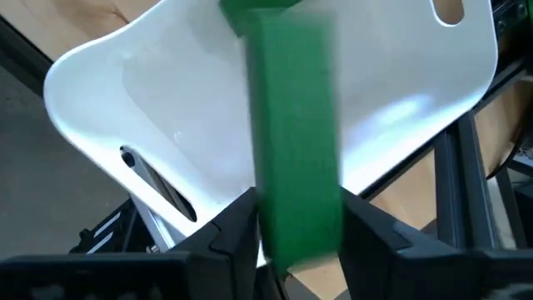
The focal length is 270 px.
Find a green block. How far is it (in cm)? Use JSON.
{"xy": [293, 103], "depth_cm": 7.6}
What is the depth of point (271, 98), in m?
0.07
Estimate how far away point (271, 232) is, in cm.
7.9
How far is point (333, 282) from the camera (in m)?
0.31
